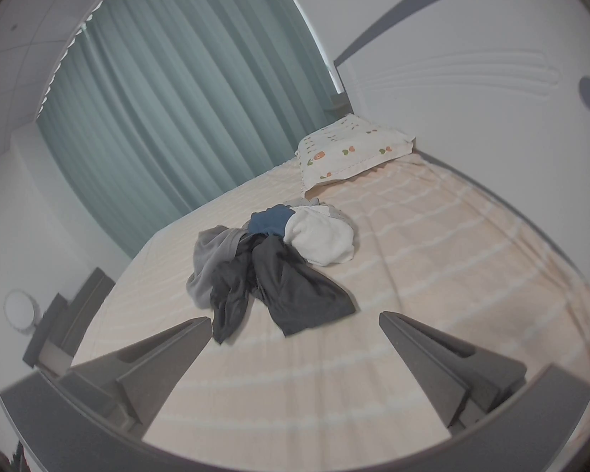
How far away from the viewer does the point at (x=407, y=176) sit? Use inches. Answer in JSON.

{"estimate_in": 19.1}

what depth is the point at (x=341, y=315) at
Use inches. Answer in JSON.

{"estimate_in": 11.3}

Guess how far the point at (x=297, y=251) is from the lens. Use inches. Answer in JSON.

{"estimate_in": 15.7}

Looking at this photo, is the point at (x=345, y=180) or the point at (x=410, y=197) farther from where the picture was taken? Answer in JSON.

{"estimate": "point at (x=345, y=180)"}

I want to know how far the point at (x=407, y=176) is from the point at (x=297, y=251). Use inches. Answer in JSON.

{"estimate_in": 15.8}

